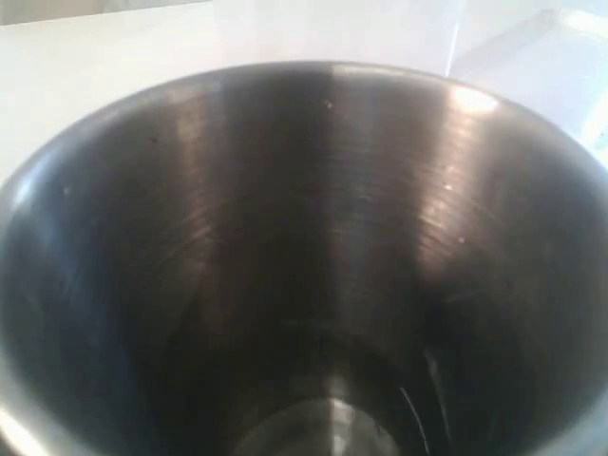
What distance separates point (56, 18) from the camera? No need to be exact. Approx. 46 cm.
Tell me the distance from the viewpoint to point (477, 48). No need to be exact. Approx. 41 cm.
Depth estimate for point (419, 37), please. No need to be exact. Approx. 43 cm.
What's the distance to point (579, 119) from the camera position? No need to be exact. Approx. 32 cm.
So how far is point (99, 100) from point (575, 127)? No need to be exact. Approx. 33 cm.
